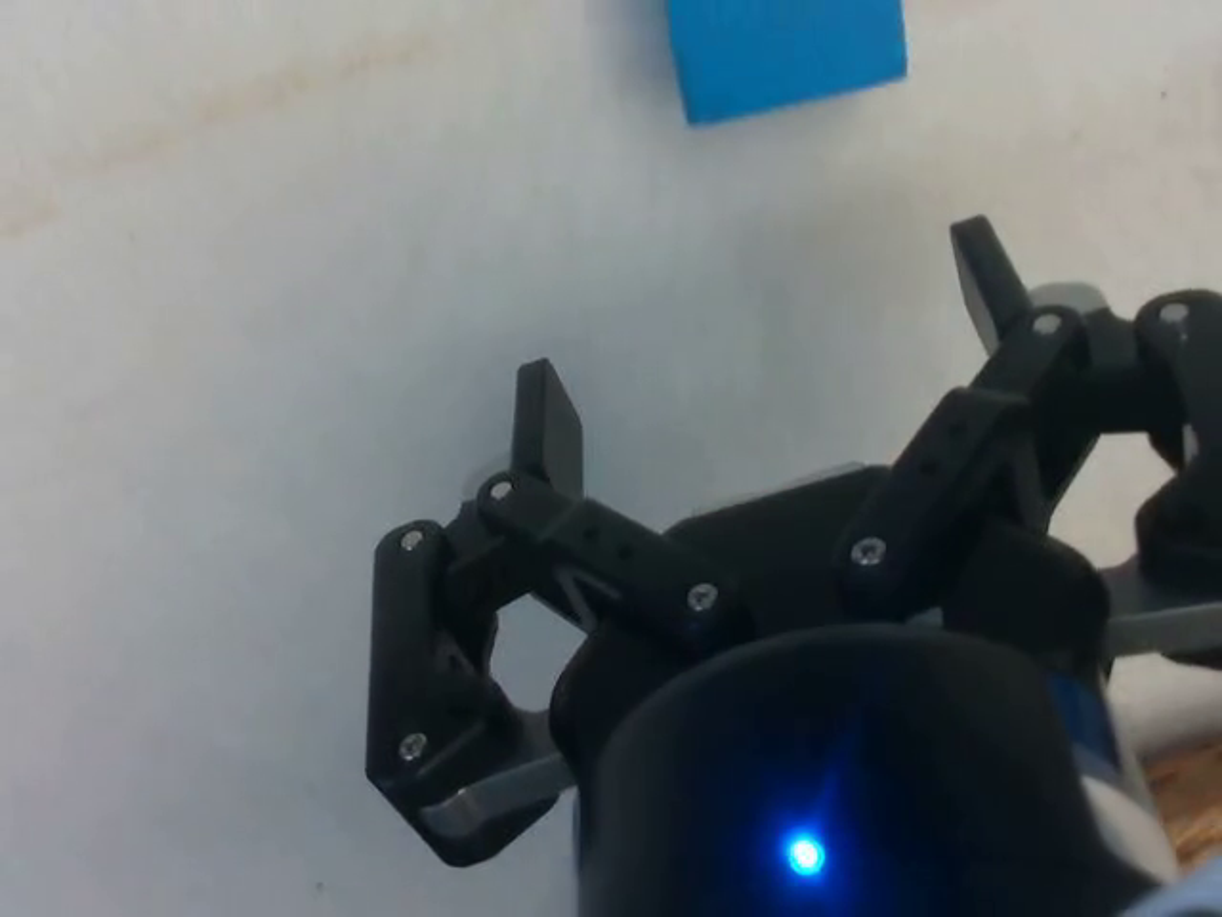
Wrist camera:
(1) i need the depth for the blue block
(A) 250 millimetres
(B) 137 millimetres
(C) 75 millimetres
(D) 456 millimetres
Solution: A
